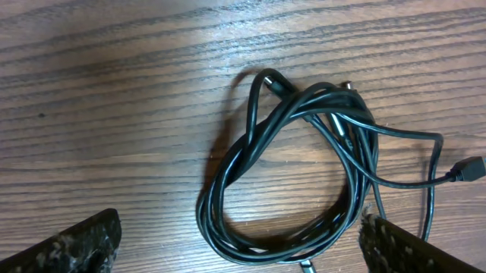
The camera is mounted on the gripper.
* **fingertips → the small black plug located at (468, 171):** 0.20 m
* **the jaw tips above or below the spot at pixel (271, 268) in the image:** above
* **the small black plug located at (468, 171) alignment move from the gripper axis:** right: 0.18 m / down: 0.04 m
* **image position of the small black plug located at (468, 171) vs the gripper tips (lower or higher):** higher
